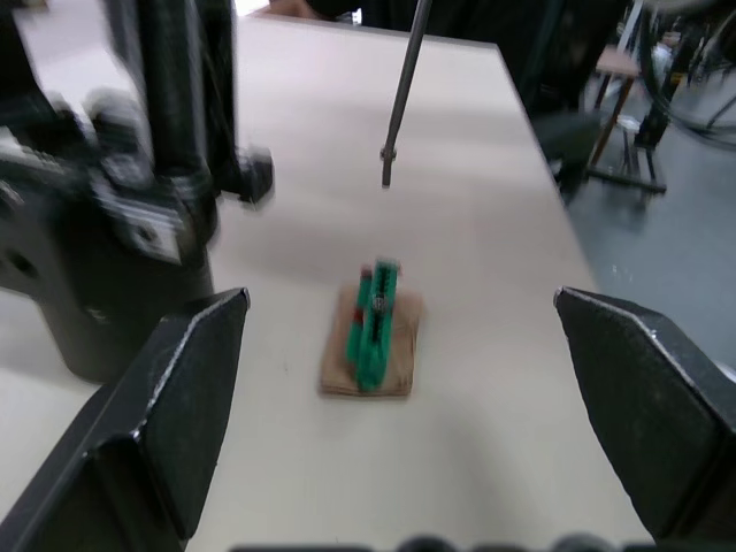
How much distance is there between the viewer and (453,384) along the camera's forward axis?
5.63 inches

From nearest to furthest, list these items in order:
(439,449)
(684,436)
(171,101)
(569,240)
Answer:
(684,436) → (171,101) → (439,449) → (569,240)

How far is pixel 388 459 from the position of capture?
12.1 cm

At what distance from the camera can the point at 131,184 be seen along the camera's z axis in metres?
0.097

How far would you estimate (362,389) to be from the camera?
137 millimetres

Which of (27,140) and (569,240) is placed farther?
(569,240)

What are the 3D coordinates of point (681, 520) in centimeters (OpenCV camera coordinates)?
(4.4, 3.5, 6.4)

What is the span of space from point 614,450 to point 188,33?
110 millimetres

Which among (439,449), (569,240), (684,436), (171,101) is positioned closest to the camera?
(684,436)

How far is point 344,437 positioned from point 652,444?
78 millimetres

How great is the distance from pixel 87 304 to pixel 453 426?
0.333 ft

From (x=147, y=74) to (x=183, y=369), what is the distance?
0.059 metres

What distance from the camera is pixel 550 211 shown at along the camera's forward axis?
0.812 feet

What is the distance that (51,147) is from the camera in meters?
0.116

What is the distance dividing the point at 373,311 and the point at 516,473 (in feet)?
0.205

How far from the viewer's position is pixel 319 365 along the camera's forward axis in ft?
0.477

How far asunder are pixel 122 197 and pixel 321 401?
0.250 feet

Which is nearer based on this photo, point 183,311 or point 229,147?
point 183,311

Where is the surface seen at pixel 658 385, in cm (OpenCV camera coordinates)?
(4.3, 1.7, 6.7)

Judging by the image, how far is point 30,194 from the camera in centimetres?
9.1

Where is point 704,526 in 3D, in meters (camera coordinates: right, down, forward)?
(0.046, 0.034, 0.061)

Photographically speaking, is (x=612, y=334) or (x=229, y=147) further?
(x=229, y=147)

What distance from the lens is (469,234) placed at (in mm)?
219
